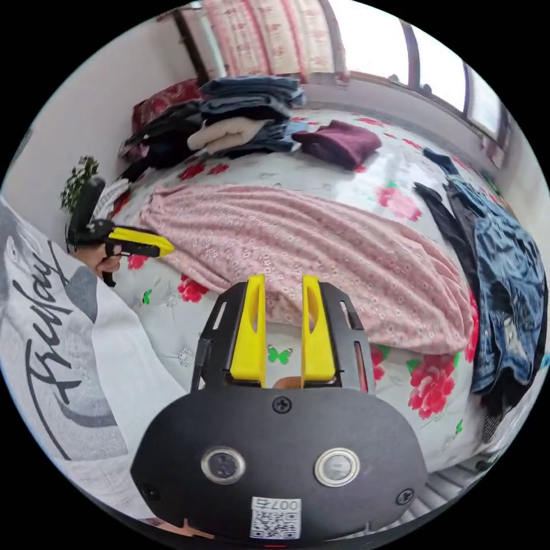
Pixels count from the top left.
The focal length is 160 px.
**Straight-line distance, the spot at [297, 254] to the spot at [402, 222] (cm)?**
27.7 centimeters

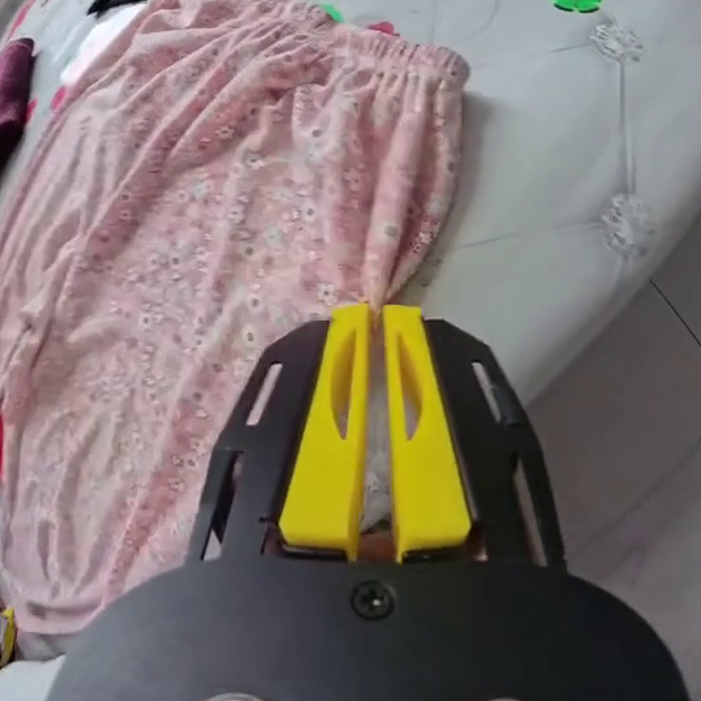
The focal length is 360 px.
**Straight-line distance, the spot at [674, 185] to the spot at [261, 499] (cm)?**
23.2 centimeters

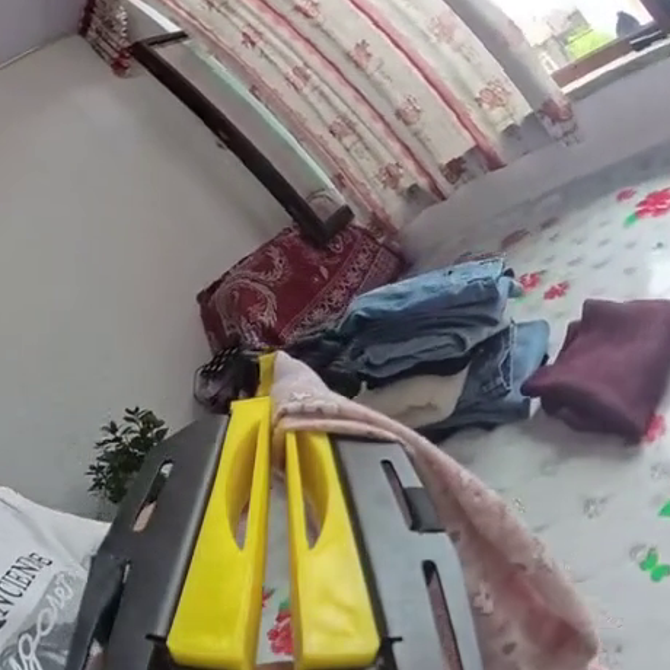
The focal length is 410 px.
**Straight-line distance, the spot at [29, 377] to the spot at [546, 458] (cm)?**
200.4 centimeters

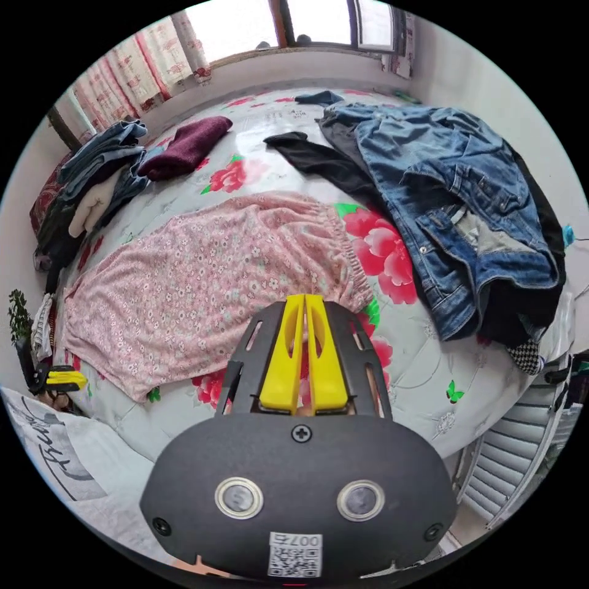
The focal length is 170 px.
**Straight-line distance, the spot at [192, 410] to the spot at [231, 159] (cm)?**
54.2 centimeters

